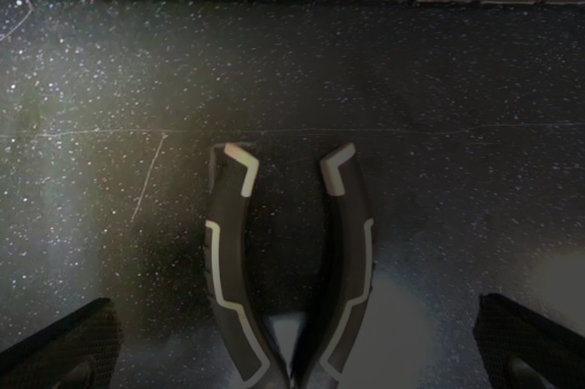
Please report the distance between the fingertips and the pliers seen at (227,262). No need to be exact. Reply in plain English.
approx 30 mm

